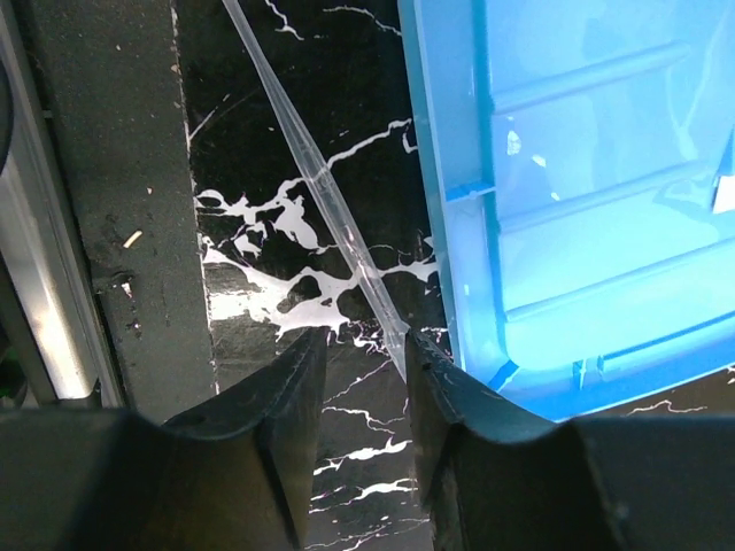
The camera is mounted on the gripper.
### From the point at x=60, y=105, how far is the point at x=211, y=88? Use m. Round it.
0.05 metres

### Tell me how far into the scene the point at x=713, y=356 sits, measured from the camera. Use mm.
215 millimetres

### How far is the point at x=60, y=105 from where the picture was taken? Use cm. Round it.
12 centimetres

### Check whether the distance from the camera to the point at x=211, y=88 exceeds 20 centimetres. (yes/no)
no

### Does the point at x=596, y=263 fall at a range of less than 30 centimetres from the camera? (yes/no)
yes

